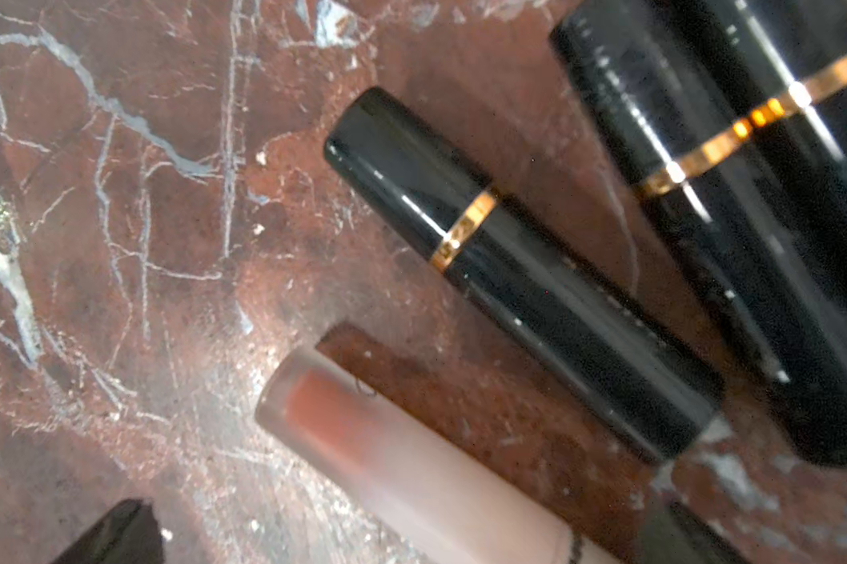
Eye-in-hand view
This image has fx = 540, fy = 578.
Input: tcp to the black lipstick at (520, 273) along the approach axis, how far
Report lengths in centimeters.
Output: 1.7 centimeters
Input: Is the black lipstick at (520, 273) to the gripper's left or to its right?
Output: right
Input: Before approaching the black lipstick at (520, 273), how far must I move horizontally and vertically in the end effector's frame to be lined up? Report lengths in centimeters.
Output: right 2.1 centimeters, then up 3.8 centimeters
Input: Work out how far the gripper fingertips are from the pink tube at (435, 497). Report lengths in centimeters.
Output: 0.8 centimeters
